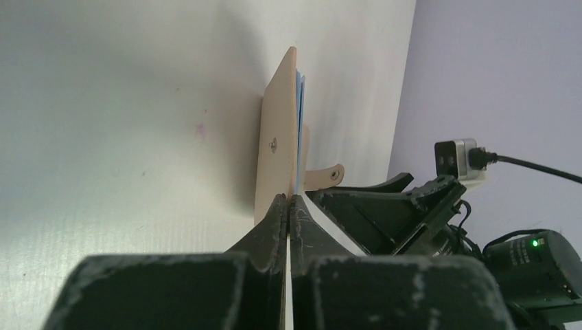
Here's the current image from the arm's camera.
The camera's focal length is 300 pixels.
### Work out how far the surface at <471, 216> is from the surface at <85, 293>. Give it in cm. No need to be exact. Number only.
76

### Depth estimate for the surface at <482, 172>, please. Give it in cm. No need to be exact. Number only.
29

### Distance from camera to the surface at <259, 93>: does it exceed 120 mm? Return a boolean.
true

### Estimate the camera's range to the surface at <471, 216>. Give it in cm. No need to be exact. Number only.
66

